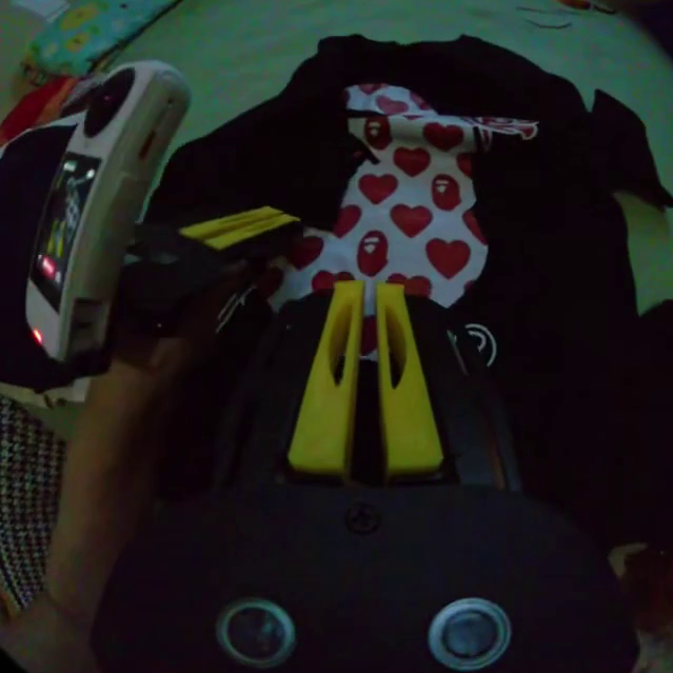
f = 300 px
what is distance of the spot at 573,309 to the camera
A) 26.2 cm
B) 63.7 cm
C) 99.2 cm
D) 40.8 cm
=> A
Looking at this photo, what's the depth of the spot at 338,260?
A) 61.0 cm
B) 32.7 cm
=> B
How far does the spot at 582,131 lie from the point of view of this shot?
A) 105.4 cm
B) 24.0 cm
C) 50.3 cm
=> B
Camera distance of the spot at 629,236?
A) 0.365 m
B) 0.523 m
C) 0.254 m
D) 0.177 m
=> C
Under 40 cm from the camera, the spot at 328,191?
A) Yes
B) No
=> A
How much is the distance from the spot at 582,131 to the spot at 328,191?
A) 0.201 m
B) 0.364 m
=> B
